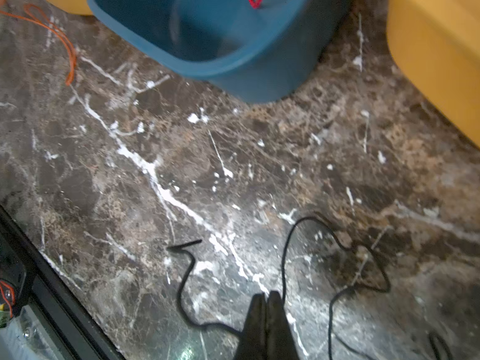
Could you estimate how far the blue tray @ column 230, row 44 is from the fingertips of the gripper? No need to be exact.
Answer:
17 centimeters
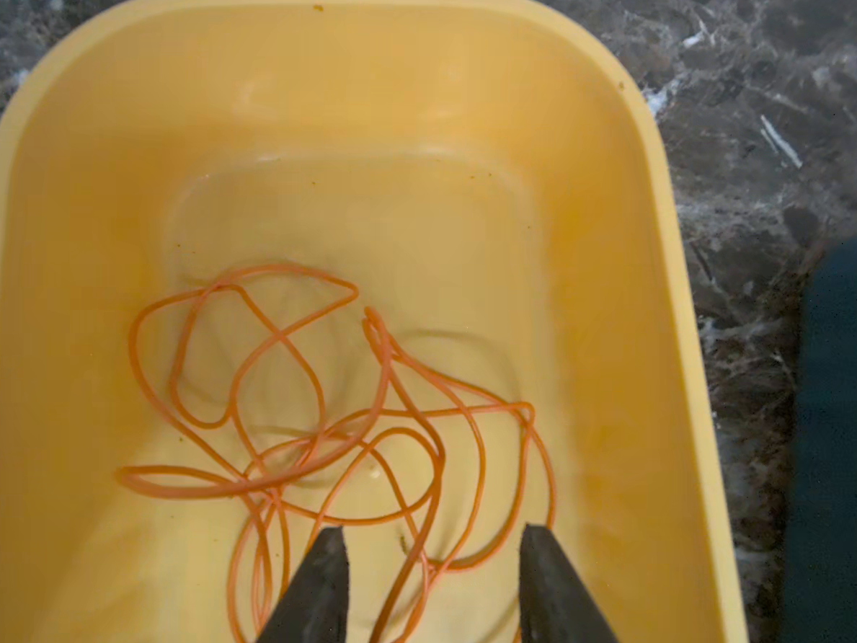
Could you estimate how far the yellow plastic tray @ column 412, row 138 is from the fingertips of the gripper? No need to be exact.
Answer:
13 centimeters
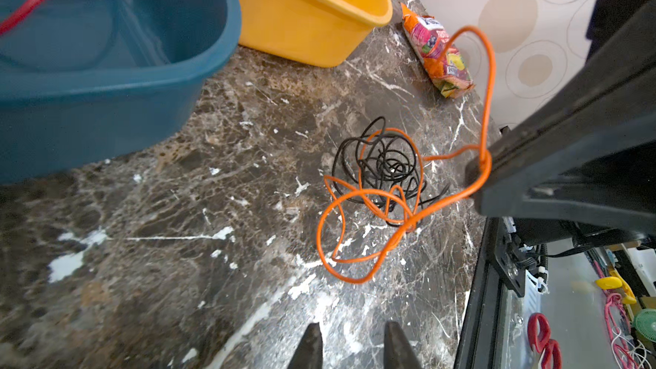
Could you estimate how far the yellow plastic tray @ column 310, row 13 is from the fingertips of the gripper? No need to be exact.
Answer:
17 centimeters
